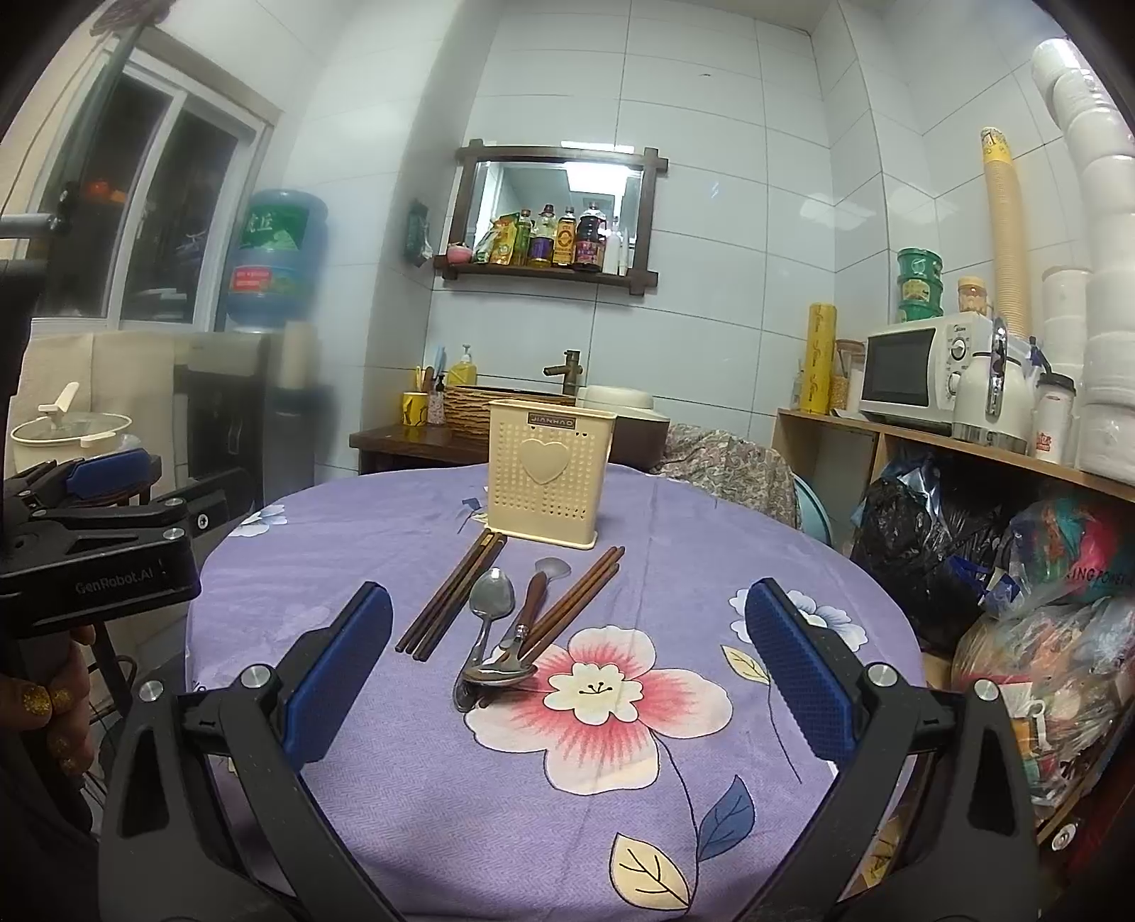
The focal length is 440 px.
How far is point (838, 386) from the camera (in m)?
1.17
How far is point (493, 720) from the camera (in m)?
0.22
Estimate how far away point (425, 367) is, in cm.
149.7
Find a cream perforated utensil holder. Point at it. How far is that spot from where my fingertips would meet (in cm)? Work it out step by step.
Where the fingertips would meet: pixel (571, 578), depth: about 12.9 cm
Cream perforated utensil holder: pixel (545, 452), depth: about 48.3 cm
Forward = object depth - fingertip depth = 48.3 - 12.9 = 35.4 cm
Right of the fingertips: about -2.6 cm
Down from the fingertips: about -4.2 cm
Distance = sqrt(forward^2 + right^2 + down^2) = sqrt(35.4^2 + (-2.6)^2 + (-4.2)^2) = 35.7 cm
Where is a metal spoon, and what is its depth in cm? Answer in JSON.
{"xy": [490, 596], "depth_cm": 33.6}
